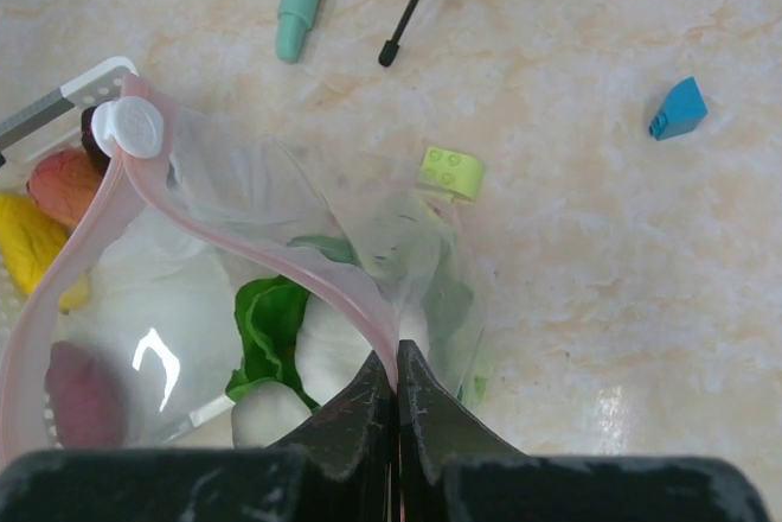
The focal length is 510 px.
[request] Horizontally in the photo, is the path from the white basket seen at (38,131) to the blue block seen at (680,114) to the right or to the left?
[reply] right
[request] if the fingers only open to 0.6 in, is the blue block seen at (680,114) too wide for them? Write 1 for yes and 0 for no.
[reply] 1
